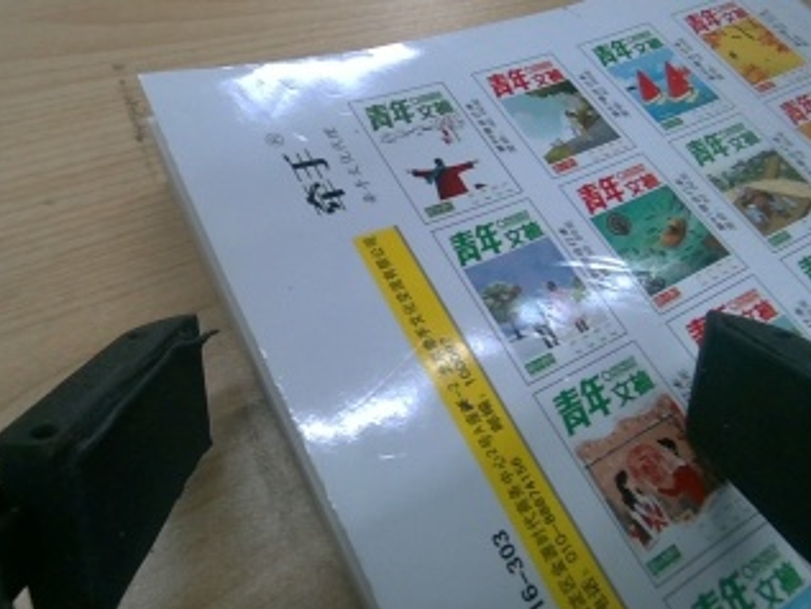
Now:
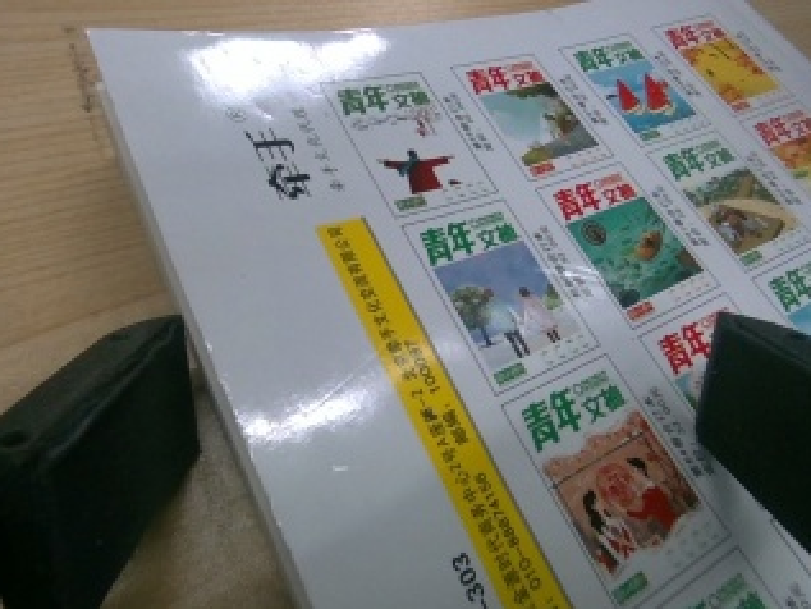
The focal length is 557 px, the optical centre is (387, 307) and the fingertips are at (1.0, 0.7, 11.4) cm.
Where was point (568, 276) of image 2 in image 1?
[594, 268]
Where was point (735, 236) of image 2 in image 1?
[762, 218]
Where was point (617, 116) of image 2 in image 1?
[639, 107]
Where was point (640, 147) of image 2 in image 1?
[663, 136]
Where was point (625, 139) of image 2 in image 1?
[647, 129]
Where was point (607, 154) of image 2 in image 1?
[629, 146]
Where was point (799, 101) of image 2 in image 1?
out of view
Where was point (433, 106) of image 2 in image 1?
[456, 113]
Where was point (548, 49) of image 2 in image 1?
[567, 47]
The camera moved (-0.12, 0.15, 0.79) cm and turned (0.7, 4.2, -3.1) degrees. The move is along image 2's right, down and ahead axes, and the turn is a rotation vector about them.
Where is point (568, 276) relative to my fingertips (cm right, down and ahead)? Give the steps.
Same point in image 1: (594, 268)
Lens distortion: small
Without the rotation = (594, 268) rotated by (-0.7, -4.2, 3.1) degrees = (550, 286)
Disparity in x = 550 - 568 = -18 px
Pixels from centre = 550 - 387 = 163 px
Depth = (focal length · move right - pixels from centre · move ahead) / disparity = (557 · (-0.12) - 163 · 0.79) / (-18) = (-66.84 - 128.77) / (-18) = -195.61 / (-18) = 10.9 cm
Right of the camera = (x - centre x) · depth / focal length = (568 - 387) · 10.9 / 557 = 3.5 cm
Down from the camera = (y - centre y) · depth / focal length = (276 - 307) · 10.9 / 557 = -0.6 cm
Offset = (right, down, depth) - fingertips = (3.5, -0.6, 10.9) - (1.0, 0.7, 11.4) = (2.5, -1.3, -0.5) cm
Is that point where the fingertips would close? maybe
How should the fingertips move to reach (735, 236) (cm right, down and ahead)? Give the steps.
Same point in image 1: (762, 218)
Lens distortion: small
Without the rotation = (762, 218) rotated by (-0.7, -4.2, 3.1) degrees = (709, 247)
Disparity in x = 709 - 735 = -26 px
Pixels from centre = 709 - 387 = 322 px
Depth = (focal length · move right - pixels from centre · move ahead) / disparity = (557 · (-0.12) - 322 · 0.79) / (-26) = (-66.84 - 254.38) / (-26) = -321.22 / (-26) = 12.4 cm
Right of the camera = (x - centre x) · depth / focal length = (735 - 387) · 12.4 / 557 = 7.7 cm
Down from the camera = (y - centre y) · depth / focal length = (236 - 307) · 12.4 / 557 = -1.6 cm
Offset = (right, down, depth) - fingertips = (7.7, -1.6, 12.4) - (1.0, 0.7, 11.4) = (6.7, -2.3, 1.0) cm
Is that point where the fingertips would close? no
